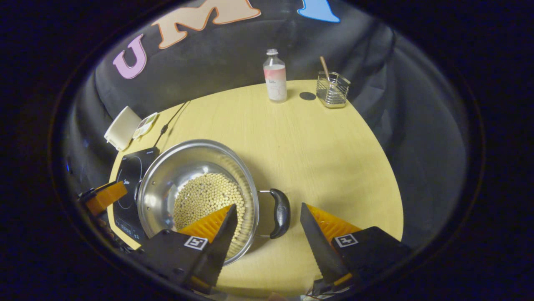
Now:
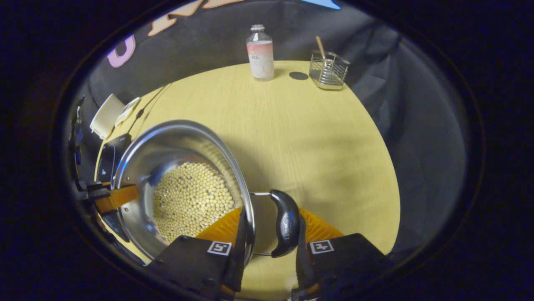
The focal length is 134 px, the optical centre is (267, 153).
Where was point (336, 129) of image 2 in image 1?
[341, 143]
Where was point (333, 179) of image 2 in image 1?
[337, 186]
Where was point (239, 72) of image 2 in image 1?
[255, 93]
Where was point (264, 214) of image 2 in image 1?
[279, 214]
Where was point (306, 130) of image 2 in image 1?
[315, 145]
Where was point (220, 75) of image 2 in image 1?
[238, 95]
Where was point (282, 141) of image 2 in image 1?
[295, 155]
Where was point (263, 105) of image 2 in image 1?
[278, 125]
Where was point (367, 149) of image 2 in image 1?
[368, 159]
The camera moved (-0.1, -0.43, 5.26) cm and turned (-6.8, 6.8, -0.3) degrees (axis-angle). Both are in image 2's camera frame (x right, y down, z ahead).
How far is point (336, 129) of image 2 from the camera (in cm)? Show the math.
Same point in image 1: (341, 143)
Lens distortion: too large to triangulate
Estimated depth ≈ 23.9 cm
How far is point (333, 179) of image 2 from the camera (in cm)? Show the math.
Same point in image 1: (337, 186)
Lens distortion: too large to triangulate
Estimated depth ≈ 19.5 cm
